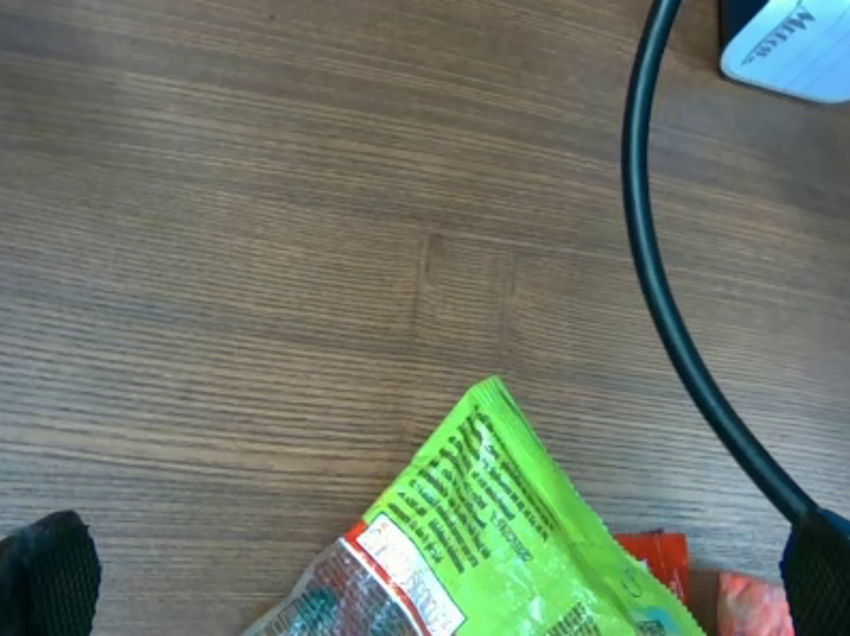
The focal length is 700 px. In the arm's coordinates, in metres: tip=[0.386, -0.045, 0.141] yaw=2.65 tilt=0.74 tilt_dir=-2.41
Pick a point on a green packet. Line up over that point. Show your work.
Green packet: pixel (478, 589)
Going straight down, the gripper lands at: (306, 501)
Gap right in the picture ≈ 0.054 m
Gap up in the picture ≈ -0.027 m
Picture right, in the arm's axes = (cos(yaw), sin(yaw)) = (cos(2.65), sin(2.65)) = (-0.882, 0.472)
Picture up, in the arm's axes = (-sin(yaw), cos(yaw)) = (-0.472, -0.882)
Move = gap right × picture right + gap up × picture up = 0.054 × (-0.882, 0.472) + (-0.027) × (-0.472, -0.882) = (-0.035, 0.049) m
New position = tip + move = (0.386, -0.045) + (-0.035, 0.049) = (0.351, 0.004) m
Length of the move = √((-0.035)² + 0.049²) = 0.060 m
Already lined up (within 0.02 m)? 0.060 ≥ 0.02, so no
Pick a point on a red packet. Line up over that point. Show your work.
Red packet: pixel (660, 549)
Going straight down, the gripper lands at: (306, 501)
Gap right in the picture ≈ 0.138 m
Gap up in the picture ≈ -0.018 m
Picture right, in the arm's axes = (cos(yaw), sin(yaw)) = (cos(2.65), sin(2.65)) = (-0.882, 0.472)
Picture up, in the arm's axes = (-sin(yaw), cos(yaw)) = (-0.472, -0.882)
Move = gap right × picture right + gap up × picture up = 0.138 × (-0.882, 0.472) + (-0.018) × (-0.472, -0.882) = (-0.113, 0.081) m
New position = tip + move = (0.386, -0.045) + (-0.113, 0.081) = (0.273, 0.036) m
Length of the move = √((-0.113)² + 0.081²) = 0.139 m
Already lined up (within 0.02 m)? 0.139 ≥ 0.02, so no
